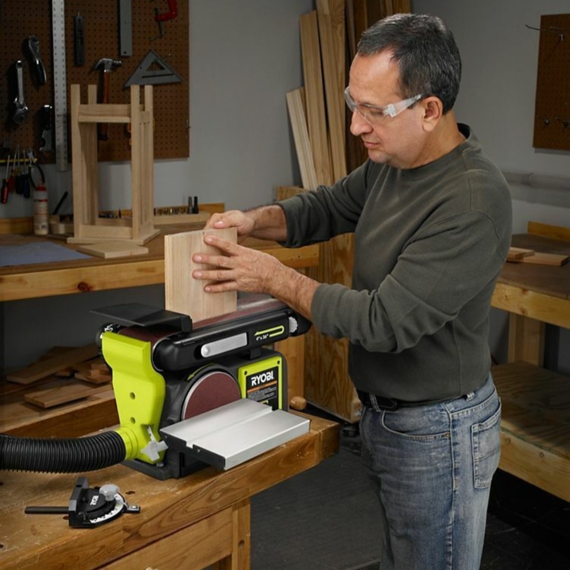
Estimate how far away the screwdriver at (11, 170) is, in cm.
353.5
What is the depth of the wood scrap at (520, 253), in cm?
323.4
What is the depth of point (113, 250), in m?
3.15
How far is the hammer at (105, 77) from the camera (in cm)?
362.1
